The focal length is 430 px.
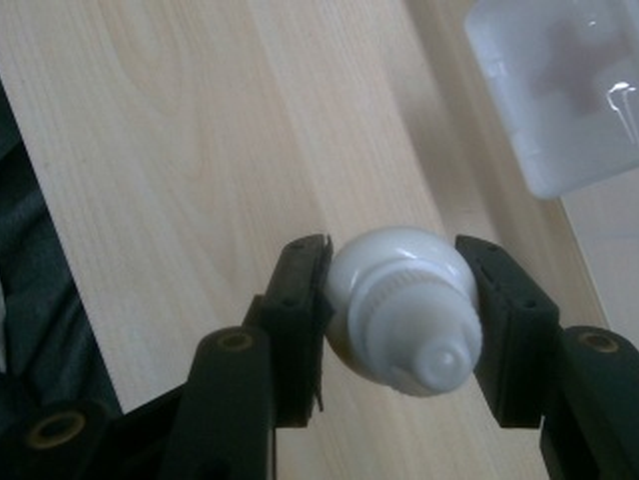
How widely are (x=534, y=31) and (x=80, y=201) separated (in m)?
0.185

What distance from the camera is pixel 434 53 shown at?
0.627ft

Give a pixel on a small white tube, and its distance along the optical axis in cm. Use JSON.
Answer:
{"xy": [406, 305], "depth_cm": 7.1}

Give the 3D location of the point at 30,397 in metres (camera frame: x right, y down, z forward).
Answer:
(-0.174, 0.095, 0.272)

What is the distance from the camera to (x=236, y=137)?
0.191 meters

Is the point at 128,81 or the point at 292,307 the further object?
the point at 128,81

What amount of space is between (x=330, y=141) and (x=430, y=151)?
45 millimetres

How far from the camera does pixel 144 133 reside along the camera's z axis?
0.625 feet

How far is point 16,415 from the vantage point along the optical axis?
0.841 feet

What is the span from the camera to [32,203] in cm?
26.1

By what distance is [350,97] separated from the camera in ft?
0.627

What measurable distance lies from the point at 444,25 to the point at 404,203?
3.24 inches

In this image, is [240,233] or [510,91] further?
[240,233]

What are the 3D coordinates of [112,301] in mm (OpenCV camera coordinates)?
(-88, 26, 191)

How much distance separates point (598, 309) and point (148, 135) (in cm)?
21.7

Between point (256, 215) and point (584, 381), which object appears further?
point (256, 215)

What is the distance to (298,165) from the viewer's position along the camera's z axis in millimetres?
191

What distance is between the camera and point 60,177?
19.0 cm
